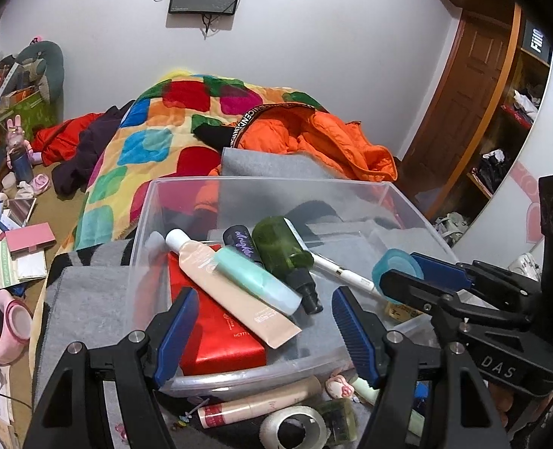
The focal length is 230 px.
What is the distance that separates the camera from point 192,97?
0.596 meters

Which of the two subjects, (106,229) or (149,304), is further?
(106,229)

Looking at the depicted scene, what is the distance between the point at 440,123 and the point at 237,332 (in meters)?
2.408

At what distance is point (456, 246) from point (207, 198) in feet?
4.879

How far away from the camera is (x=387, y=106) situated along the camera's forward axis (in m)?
1.778

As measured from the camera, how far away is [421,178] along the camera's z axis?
1958 millimetres

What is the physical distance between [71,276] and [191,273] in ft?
0.403

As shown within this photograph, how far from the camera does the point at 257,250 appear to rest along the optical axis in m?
0.203

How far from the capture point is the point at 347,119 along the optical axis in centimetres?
182.8

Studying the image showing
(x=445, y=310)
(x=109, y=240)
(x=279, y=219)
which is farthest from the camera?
(x=109, y=240)

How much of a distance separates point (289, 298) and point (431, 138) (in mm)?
2379

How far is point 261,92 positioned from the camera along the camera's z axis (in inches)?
29.39

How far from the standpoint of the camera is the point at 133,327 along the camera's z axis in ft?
0.281

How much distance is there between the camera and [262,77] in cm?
139.3

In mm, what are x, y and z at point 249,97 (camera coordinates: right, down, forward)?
(-84, -414, 674)

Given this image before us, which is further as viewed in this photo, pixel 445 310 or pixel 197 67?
pixel 197 67

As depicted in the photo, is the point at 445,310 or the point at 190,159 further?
the point at 190,159

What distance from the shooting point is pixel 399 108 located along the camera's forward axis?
181.4 cm

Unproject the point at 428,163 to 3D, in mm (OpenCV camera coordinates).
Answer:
(1483, -599, 1852)

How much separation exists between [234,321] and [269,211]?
0.115 m

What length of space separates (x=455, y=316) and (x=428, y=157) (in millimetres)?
2353

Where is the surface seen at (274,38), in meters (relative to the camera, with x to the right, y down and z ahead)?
(0.002, -1.241, 1.181)

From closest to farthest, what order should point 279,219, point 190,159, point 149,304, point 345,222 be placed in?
point 149,304, point 279,219, point 345,222, point 190,159
